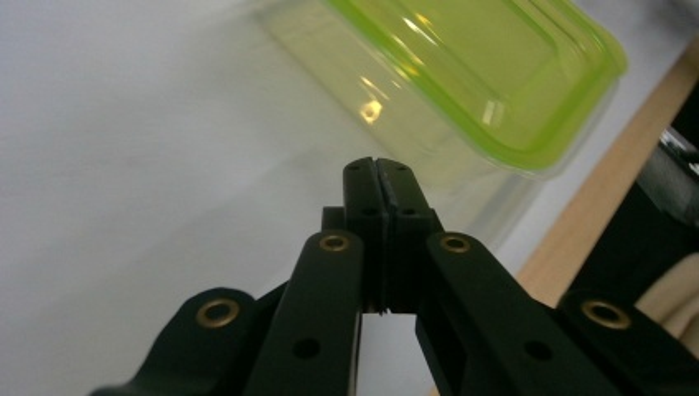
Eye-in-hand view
How much distance separates the camera from point (140, 254)?
115mm
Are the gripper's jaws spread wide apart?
No, the jaws are closed together.
How much distance lies between the box at (495, 66) and point (470, 89), point to point?
31mm
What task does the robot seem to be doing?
The gripper seems to be reaching toward a lidded container on the table, perhaps to handle it.
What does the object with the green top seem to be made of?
It seems to be made of plastic.
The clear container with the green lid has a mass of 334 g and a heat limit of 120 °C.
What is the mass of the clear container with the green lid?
334 g
